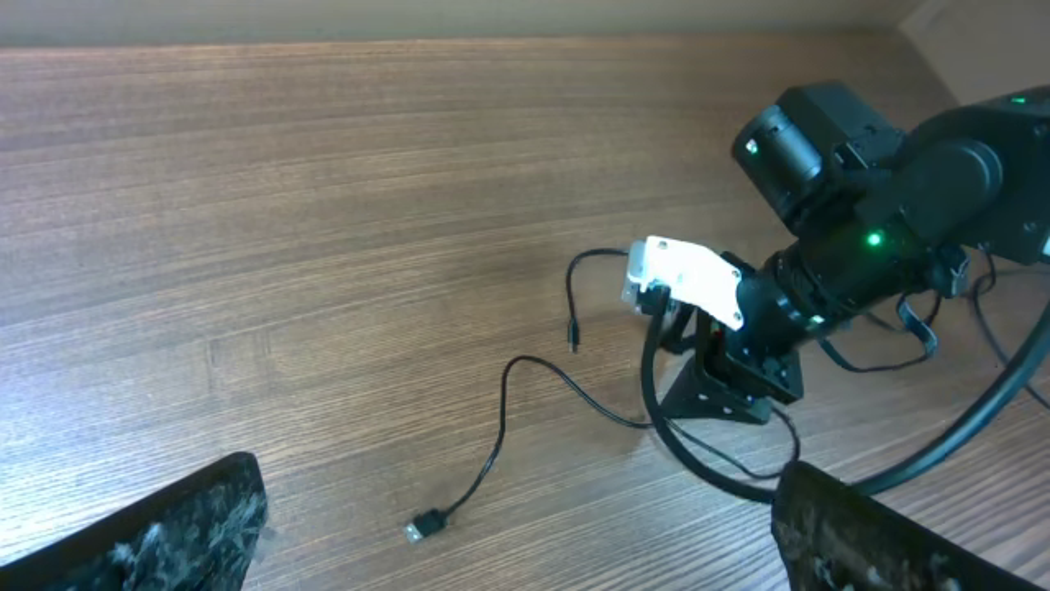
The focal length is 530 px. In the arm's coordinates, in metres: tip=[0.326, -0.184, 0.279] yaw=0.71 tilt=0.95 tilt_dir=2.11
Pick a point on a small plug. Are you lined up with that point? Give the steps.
Small plug: pixel (429, 522)
Spot straight below the gripper: (420, 543)
Error right in the image: about 0.004 m
Error up in the image: about 0.012 m
Image right, in the arm's axes = (cos(yaw), sin(yaw)) = (cos(0.71), sin(0.71)) = (0.758, 0.652)
Image up, in the arm's axes = (-sin(yaw), cos(yaw)) = (-0.652, 0.758)
Move = error right * image right + error up * image up = 0.004 * (0.758, 0.652) + 0.012 * (-0.652, 0.758) = (-0.005, 0.012) m
Target = tip + move = (0.326, -0.184) + (-0.005, 0.012) = (0.321, -0.172) m
Length of the move = sqrt((-0.005)^2 + 0.012^2) = 0.013 m
Lined up (within 0.02 m)? 0.013 < 0.02, so yes
